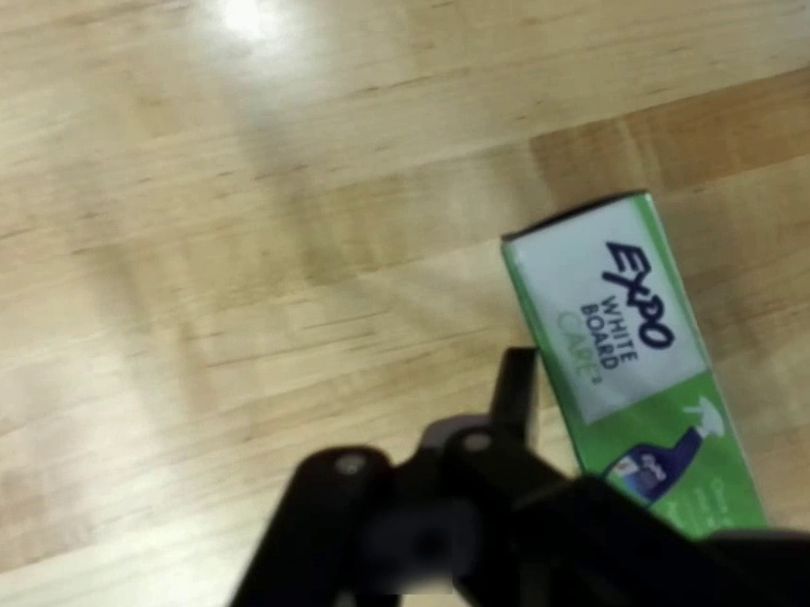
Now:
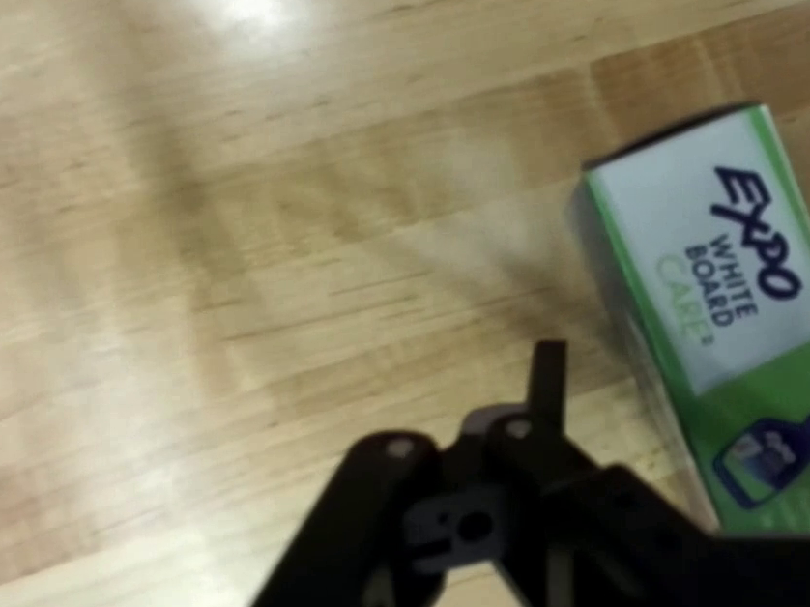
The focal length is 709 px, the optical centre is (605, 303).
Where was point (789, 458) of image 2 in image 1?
[660, 476]
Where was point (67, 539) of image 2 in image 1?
[67, 533]
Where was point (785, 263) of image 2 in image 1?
[661, 319]
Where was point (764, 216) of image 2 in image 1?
[645, 282]
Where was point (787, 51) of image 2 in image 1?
[698, 132]
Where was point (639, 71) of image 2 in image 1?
[571, 146]
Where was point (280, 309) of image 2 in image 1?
[259, 340]
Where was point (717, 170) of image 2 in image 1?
[608, 245]
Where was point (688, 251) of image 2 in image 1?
[583, 309]
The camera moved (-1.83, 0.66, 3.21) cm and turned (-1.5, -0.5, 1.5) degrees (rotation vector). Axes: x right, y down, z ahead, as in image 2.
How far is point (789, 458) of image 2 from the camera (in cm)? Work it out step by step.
In image 1: (660, 476)
Lens distortion: small
Without the rotation = (660, 476) rotated by (1.5, 0.5, -1.5) degrees = (670, 455)
Shift in x = 670 - 789 = -119 px
Pixels from centre = 670 - 605 = 65 px
Depth = (focal length · move right - pixels from centre · move ahead) / shift = (709 · (-1.83) - 65 · 3.21) / (-119) = (-1297.47 - 208.65) / (-119) = -1506.12 / (-119) = 12.7 cm
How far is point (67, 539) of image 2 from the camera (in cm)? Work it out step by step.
In image 1: (67, 533)
Lens distortion: small
Without the rotation = (67, 533) rotated by (1.5, 0.5, -1.5) degrees = (87, 525)
Shift in x = 87 - 67 = 20 px
Pixels from centre = 87 - 605 = -518 px
Depth = (focal length · move right - pixels from centre · move ahead) / shift = (709 · (-1.83) - (-518) · 3.21) / 20 = (-1297.47 - (-1662.78)) / 20 = 365.31 / 20 = 18.3 cm
